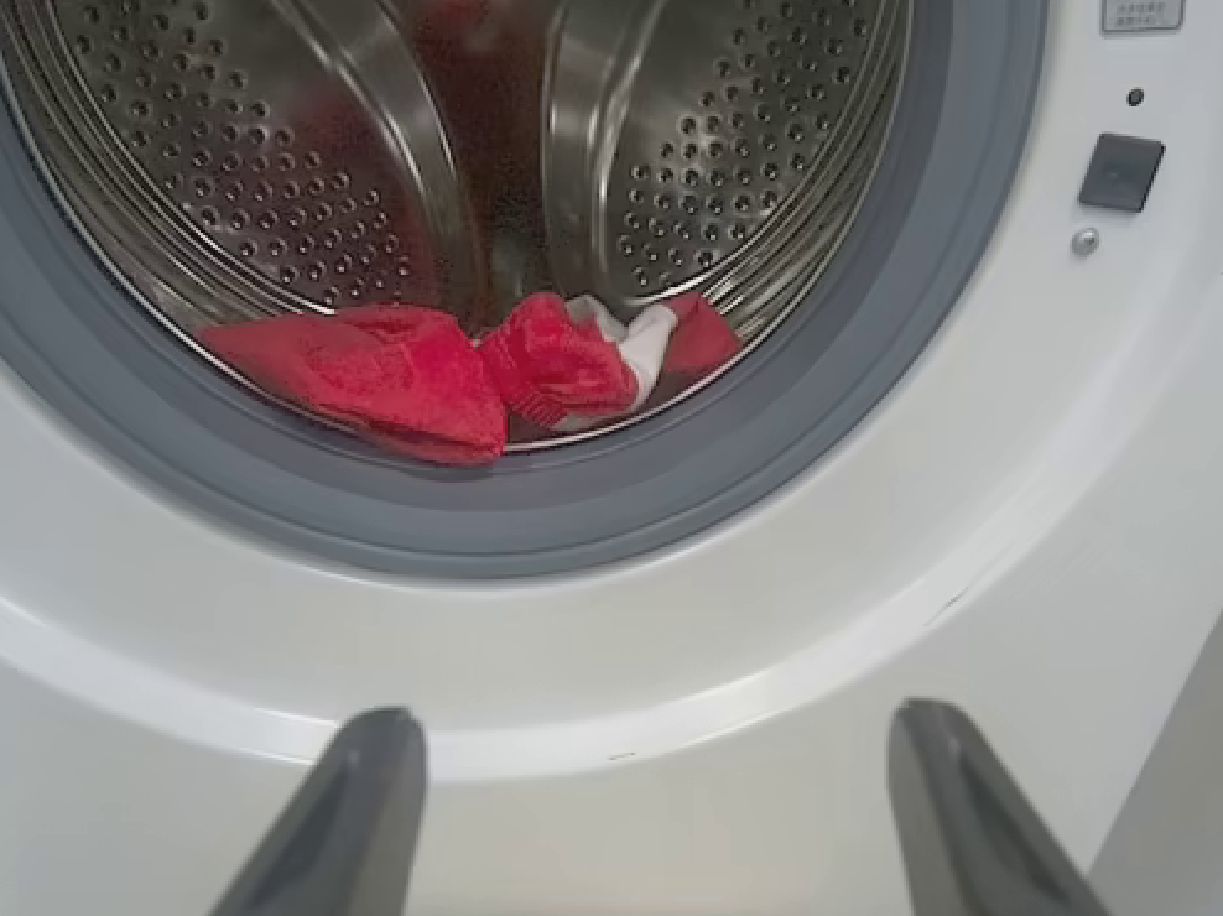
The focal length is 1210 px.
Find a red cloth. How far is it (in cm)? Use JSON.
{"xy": [558, 367], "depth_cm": 45.1}
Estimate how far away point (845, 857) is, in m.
0.489
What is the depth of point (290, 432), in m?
0.414
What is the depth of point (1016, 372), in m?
0.391
